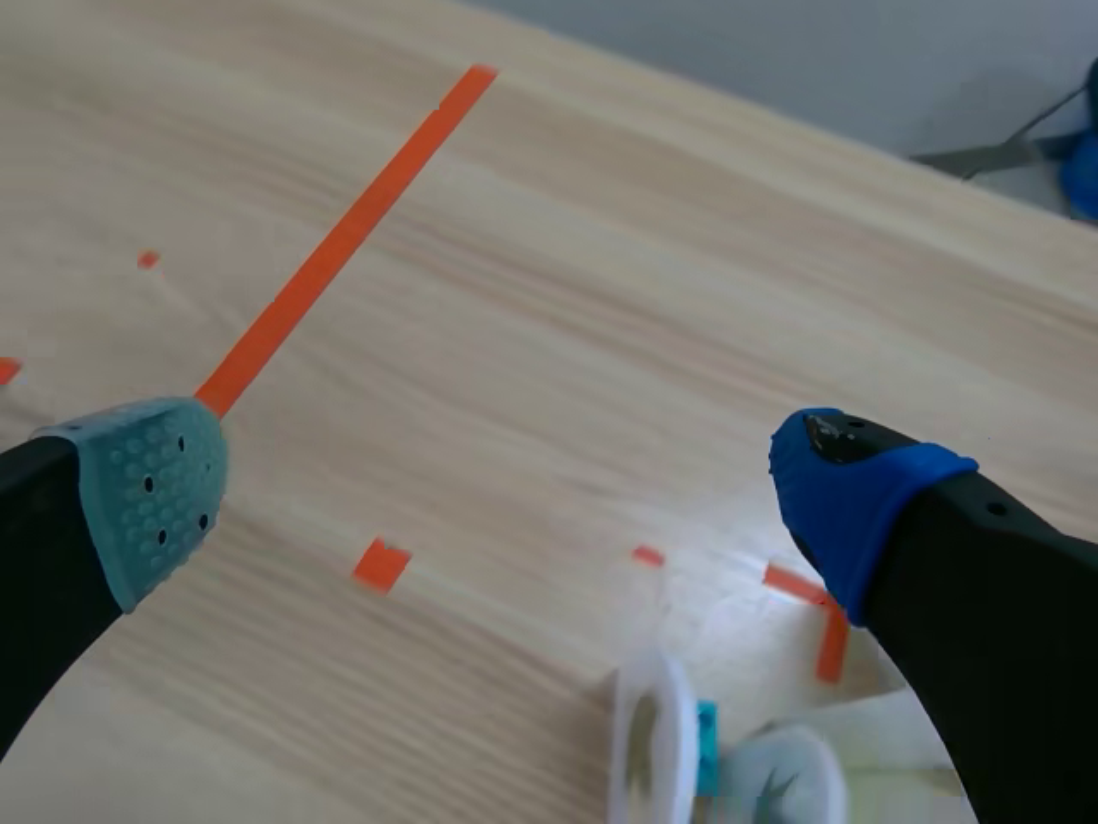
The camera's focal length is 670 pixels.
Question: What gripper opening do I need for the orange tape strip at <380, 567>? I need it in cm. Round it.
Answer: 2 cm

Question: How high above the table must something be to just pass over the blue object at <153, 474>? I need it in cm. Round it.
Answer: 22 cm

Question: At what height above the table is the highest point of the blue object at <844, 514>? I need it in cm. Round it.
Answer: 23 cm

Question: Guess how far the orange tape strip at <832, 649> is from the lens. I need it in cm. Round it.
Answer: 30 cm

